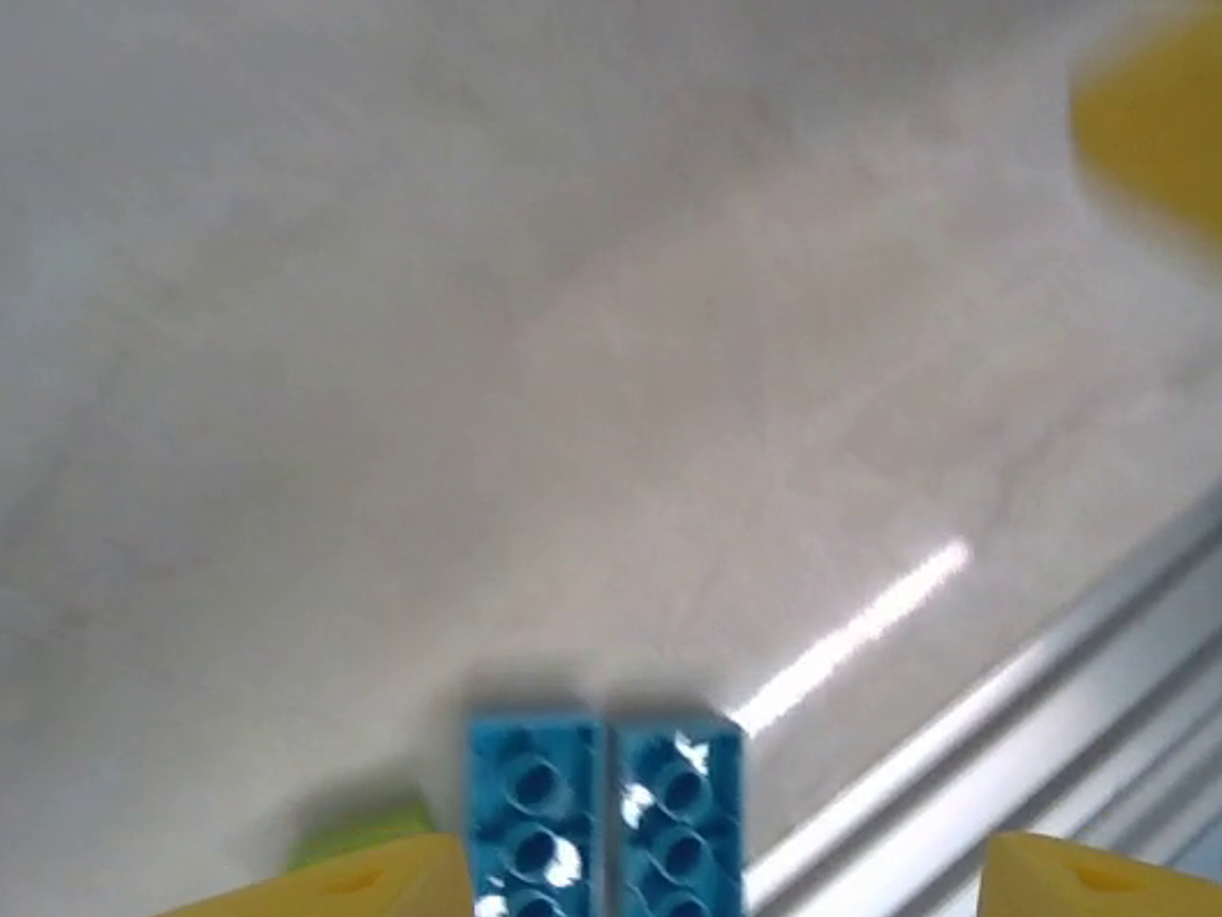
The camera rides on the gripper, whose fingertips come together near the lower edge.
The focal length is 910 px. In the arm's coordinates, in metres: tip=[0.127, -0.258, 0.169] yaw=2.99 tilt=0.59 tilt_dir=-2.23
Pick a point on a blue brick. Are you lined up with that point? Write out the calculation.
Blue brick: at (533, 760)
Going straight down, the gripper lands at: (555, 714)
Gap right in the picture ≈ -0.005 m
Gap up in the picture ≈ -0.010 m
Picture right, in the arm's axes = (cos(yaw), sin(yaw)) = (cos(2.99), sin(2.99)) = (-0.989, 0.151)
Picture up, in the arm's axes = (-sin(yaw), cos(yaw)) = (-0.151, -0.989)
Move = gap right × picture right + gap up × picture up = -0.005 × (-0.989, 0.151) + (-0.010) × (-0.151, -0.989) = (0.006, 0.009) m
Target = tip + move = (0.127, -0.258) + (0.006, 0.009) = (0.133, -0.249) m
Length of the move = √(0.006² + 0.009²) = 0.011 m
Lined up (within 0.02 m)? 0.011 < 0.02, so yes
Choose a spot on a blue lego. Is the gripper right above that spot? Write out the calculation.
Blue lego: at (681, 904)
Going straight down, the gripper lands at: (555, 714)
Gap right in the picture ≈ 0.032 m
Gap up in the picture ≈ -0.049 m
Picture right, in the arm's axes = (cos(yaw), sin(yaw)) = (cos(2.99), sin(2.99)) = (-0.989, 0.151)
Picture up, in the arm's axes = (-sin(yaw), cos(yaw)) = (-0.151, -0.989)
Move = gap right × picture right + gap up × picture up = 0.032 × (-0.989, 0.151) + (-0.049) × (-0.151, -0.989) = (-0.024, 0.053) m
Target = tip + move = (0.127, -0.258) + (-0.024, 0.053) = (0.103, -0.205) m
Length of the move = √((-0.024)² + 0.053²) = 0.058 m
Lined up (within 0.02 m)? 0.058 ≥ 0.02, so no
